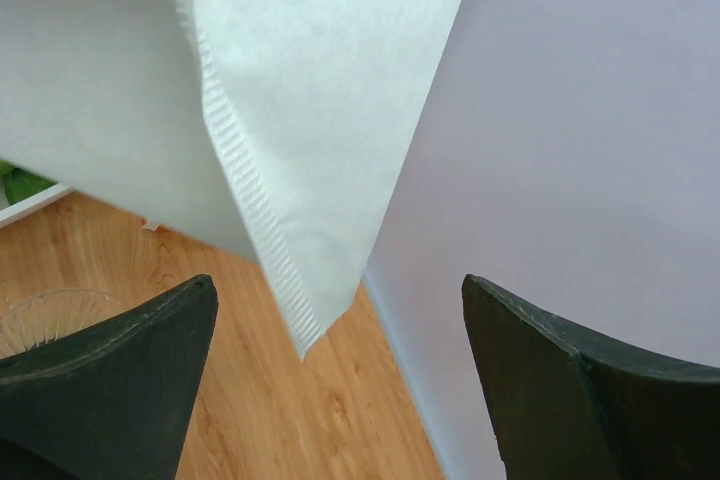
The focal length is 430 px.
Prompt: how far the paper at 305,74 from gripper fingers
Reply in plain English.
Response: 81 millimetres from the fingertips.

